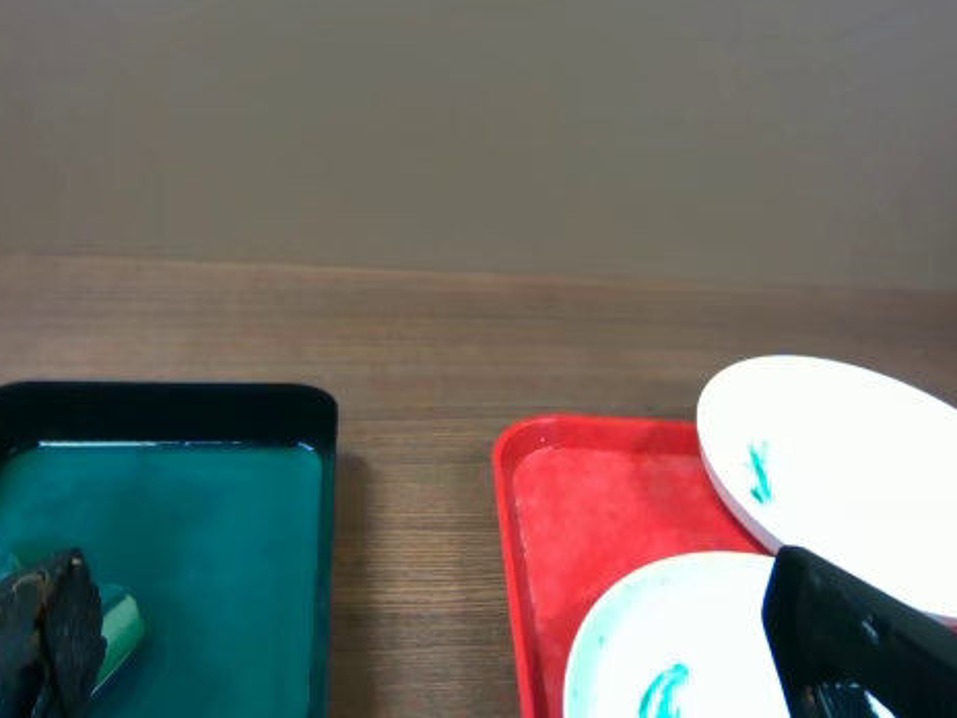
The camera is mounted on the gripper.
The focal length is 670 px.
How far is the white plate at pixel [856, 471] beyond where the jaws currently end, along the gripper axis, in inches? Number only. 9.8
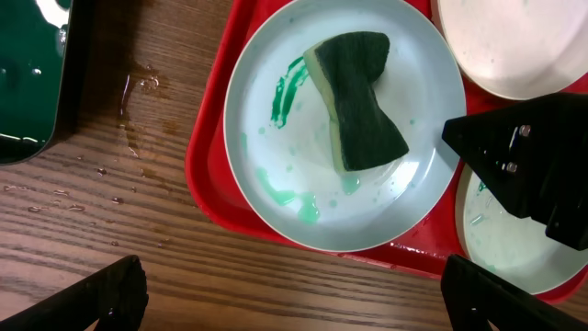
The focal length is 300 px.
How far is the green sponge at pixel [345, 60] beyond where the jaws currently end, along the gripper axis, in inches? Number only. 5.1
